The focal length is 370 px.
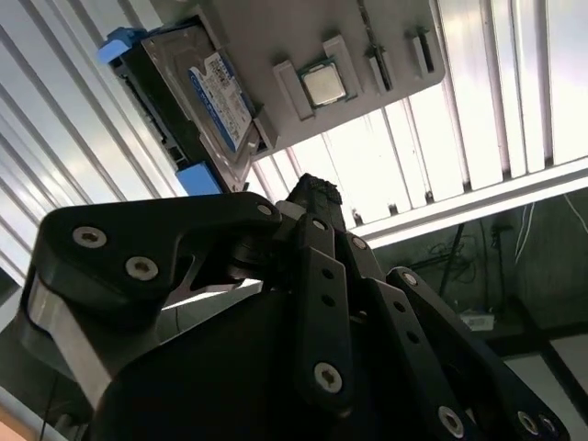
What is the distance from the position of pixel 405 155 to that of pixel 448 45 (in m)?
0.105

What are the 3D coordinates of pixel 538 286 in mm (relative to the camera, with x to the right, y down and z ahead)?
(1024, 280, 1498)

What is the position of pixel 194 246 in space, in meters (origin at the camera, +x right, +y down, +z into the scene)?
(-0.025, 0.007, 0.094)

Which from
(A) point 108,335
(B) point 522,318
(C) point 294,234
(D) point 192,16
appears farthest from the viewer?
(B) point 522,318

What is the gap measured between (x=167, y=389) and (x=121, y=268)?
26 mm

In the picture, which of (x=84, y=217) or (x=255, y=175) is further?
(x=255, y=175)

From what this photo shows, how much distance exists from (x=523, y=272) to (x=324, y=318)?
168.4cm

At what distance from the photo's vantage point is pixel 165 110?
19.9cm

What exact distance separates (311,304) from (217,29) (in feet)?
0.940

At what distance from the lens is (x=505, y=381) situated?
0.287ft

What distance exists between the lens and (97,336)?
67 millimetres

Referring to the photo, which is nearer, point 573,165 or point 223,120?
point 223,120

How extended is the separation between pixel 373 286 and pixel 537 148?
352 millimetres

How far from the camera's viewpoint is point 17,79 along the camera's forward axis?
34.7cm

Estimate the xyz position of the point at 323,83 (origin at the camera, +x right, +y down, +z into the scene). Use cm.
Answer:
(2.8, -11.9, 31.9)

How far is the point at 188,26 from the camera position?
25.9 cm

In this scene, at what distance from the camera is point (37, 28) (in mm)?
323

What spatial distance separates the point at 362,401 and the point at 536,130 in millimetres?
376

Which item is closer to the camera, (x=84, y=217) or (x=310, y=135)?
(x=84, y=217)

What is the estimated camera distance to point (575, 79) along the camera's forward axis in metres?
0.323

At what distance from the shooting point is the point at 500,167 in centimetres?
37.0

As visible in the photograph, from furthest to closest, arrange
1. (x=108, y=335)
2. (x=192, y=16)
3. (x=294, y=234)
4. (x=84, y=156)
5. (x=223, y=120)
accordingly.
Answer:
(x=84, y=156)
(x=192, y=16)
(x=223, y=120)
(x=294, y=234)
(x=108, y=335)

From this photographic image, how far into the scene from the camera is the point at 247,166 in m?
0.263
